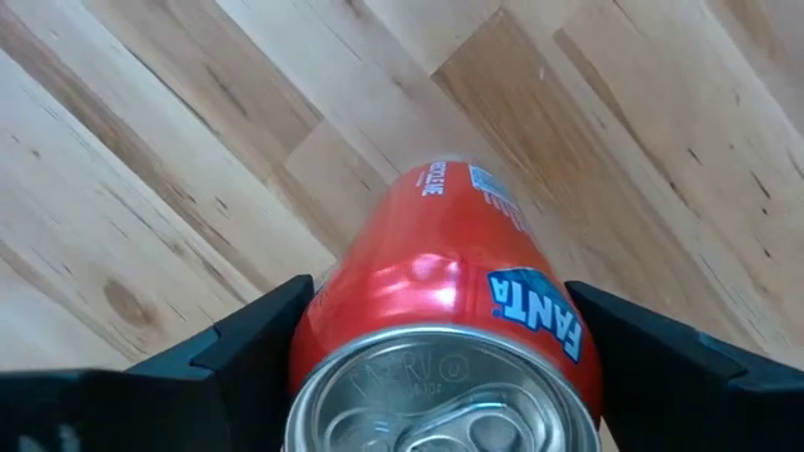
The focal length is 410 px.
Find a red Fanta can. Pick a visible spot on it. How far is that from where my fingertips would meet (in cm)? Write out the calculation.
Where the fingertips would meet: pixel (449, 296), depth ≈ 10.9 cm
Red Fanta can: pixel (445, 363), depth ≈ 6.5 cm
Ahead = object depth − fingertip depth = 6.5 − 10.9 = -4.4 cm
Right of the fingertips ≈ -0.5 cm
Down from the fingertips ≈ 0.3 cm
Distance = √(ahead² + right² + down²) = √((-4.4)² + (-0.5)² + 0.3²) = 4.4 cm
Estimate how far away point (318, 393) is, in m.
0.067
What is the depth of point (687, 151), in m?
0.162
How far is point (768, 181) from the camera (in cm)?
16.2
